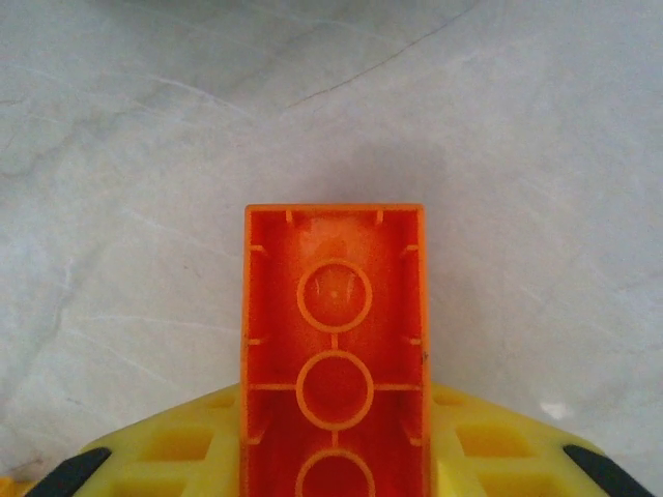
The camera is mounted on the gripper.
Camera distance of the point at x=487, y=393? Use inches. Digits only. 3.9
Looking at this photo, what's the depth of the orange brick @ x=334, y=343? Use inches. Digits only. 2.7
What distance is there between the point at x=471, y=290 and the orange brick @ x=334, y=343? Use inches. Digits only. 1.7
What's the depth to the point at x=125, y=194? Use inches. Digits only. 4.0
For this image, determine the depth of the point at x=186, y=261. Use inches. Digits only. 4.0
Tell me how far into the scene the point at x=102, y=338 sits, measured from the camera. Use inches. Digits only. 4.3
